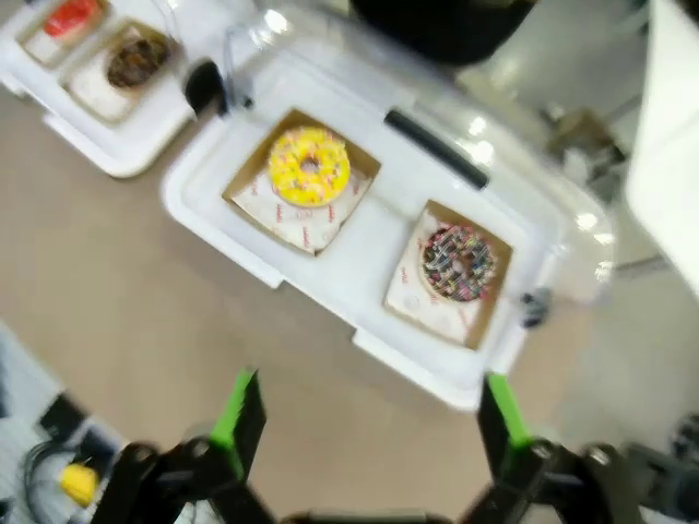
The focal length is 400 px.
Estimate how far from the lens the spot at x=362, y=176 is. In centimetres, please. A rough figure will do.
About 46cm from the camera.
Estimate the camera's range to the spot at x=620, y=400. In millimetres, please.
The depth is 1466mm.
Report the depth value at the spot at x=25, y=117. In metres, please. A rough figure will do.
Roughly 0.40m.
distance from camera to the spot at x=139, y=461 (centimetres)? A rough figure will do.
8cm or so.
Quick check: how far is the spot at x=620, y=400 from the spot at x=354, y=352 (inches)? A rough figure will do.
About 67in apart.
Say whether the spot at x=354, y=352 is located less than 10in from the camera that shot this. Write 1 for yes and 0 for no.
0
